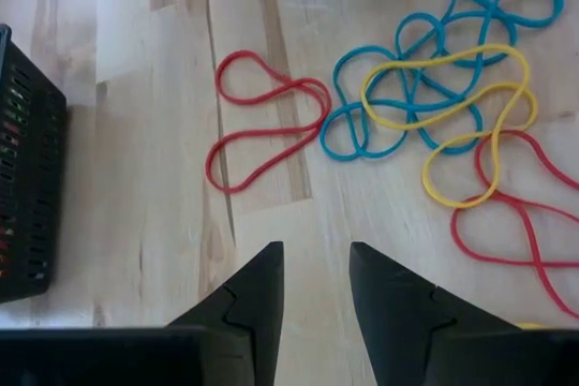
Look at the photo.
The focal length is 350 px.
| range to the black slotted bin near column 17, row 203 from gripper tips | 16.8 cm |
